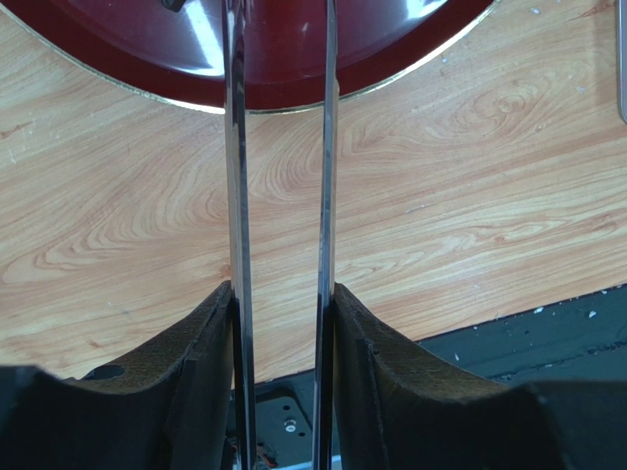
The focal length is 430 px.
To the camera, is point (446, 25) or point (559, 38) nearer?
point (446, 25)

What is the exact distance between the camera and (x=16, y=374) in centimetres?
3.2

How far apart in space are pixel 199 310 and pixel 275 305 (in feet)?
0.673

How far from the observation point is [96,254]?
0.279 meters

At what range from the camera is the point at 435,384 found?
0.224 ft

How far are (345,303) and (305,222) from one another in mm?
162

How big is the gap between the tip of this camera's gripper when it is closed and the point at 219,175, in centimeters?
13.2

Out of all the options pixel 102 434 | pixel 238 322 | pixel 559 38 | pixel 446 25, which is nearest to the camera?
pixel 102 434

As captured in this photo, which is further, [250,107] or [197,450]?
[250,107]

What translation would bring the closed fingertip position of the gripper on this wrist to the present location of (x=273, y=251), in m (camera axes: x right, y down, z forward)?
(-0.017, -0.009, 0.141)

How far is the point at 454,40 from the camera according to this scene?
203mm

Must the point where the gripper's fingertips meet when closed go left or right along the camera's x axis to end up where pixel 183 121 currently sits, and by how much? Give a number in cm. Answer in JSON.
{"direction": "left", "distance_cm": 6.4}

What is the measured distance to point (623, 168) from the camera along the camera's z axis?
0.912 ft

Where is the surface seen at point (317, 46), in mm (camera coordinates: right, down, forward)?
(2, -98, 222)

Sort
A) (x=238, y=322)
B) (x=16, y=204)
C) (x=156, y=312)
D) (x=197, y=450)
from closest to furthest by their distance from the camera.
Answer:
(x=197, y=450) → (x=238, y=322) → (x=16, y=204) → (x=156, y=312)

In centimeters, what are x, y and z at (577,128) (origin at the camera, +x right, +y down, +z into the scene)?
(15.6, -6.3, 26.1)

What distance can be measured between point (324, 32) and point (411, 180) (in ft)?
0.337

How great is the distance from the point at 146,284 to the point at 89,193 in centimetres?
7.6

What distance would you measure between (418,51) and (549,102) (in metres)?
0.095

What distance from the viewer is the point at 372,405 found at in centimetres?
7.1

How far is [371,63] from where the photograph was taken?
0.220m

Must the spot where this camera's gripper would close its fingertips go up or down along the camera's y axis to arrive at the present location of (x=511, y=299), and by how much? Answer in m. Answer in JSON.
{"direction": "down", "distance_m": 0.029}

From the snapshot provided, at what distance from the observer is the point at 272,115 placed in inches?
9.51

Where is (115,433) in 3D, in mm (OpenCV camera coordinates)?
(-23, 23, 46)

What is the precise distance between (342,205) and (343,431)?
0.184m

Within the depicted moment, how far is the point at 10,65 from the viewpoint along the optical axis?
0.704ft

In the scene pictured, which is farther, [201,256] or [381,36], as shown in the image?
[201,256]
